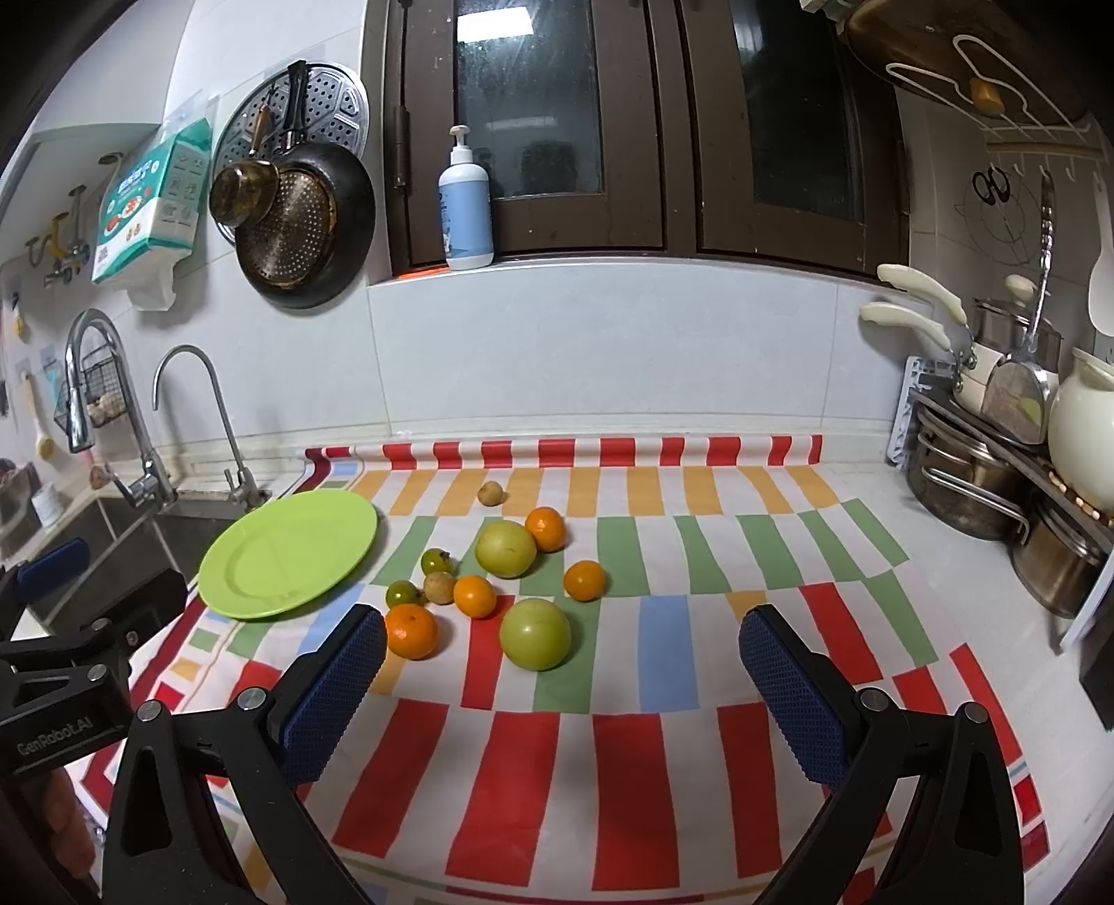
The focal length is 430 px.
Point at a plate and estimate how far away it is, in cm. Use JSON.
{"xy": [287, 551], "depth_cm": 38.8}
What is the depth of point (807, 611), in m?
0.296
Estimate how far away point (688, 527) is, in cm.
41.2
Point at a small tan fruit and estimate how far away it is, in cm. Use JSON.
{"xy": [438, 583], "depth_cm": 32.5}
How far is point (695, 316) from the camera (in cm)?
45.9
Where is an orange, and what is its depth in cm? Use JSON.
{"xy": [411, 630], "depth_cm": 27.2}
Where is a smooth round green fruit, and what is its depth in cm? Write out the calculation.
Position in the image: (535, 636)
Endpoints: (499, 634), (571, 634)
Apparent span = 571 − 499 = 72 px
Actual span ≈ 4.7 cm
Depth = focal length × actual span ÷ apparent span = 430 × 4.7 ÷ 72 = 28.1 cm
